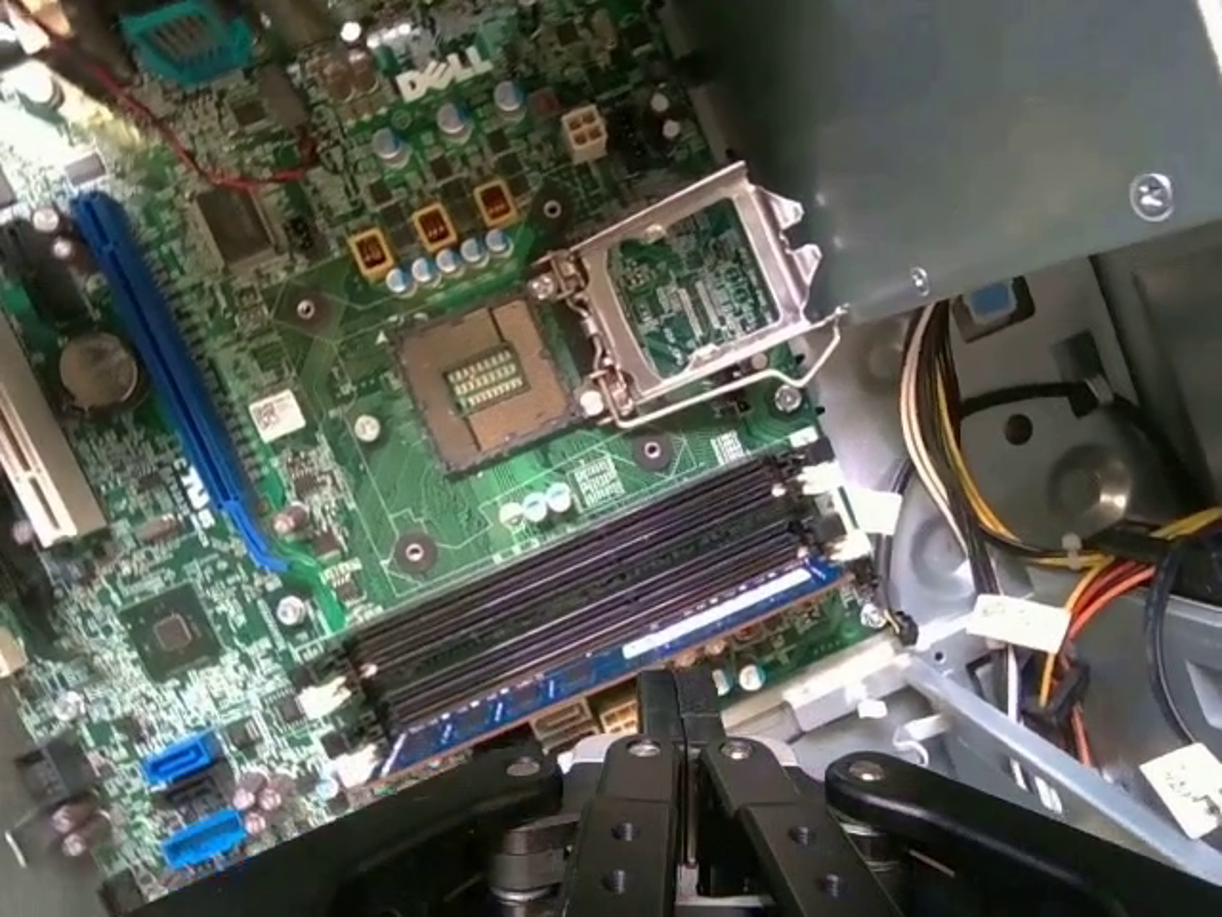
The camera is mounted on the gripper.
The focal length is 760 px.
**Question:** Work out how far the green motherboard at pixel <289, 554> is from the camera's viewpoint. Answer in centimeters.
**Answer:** Around 22 centimeters.

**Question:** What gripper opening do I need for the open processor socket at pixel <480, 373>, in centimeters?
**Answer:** My estimate is 4 centimeters.

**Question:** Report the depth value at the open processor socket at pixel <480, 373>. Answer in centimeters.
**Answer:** 22 centimeters from the camera.

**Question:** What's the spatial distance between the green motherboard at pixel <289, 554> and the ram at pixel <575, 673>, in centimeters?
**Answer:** roughly 9 centimeters

